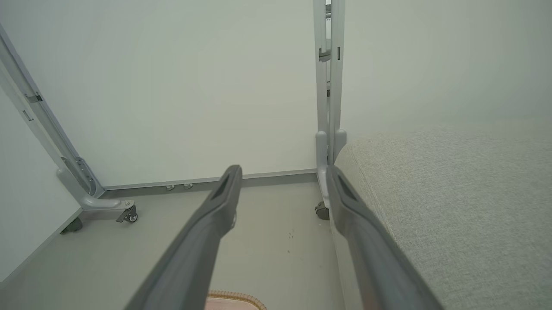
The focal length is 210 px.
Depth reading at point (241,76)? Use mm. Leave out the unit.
663

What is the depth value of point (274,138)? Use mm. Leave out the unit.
768

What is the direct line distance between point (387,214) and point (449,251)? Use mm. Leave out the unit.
78

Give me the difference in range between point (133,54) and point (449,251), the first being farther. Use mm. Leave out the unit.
424

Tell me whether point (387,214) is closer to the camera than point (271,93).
yes

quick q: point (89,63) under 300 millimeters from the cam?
no

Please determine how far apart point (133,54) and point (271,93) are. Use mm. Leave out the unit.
442

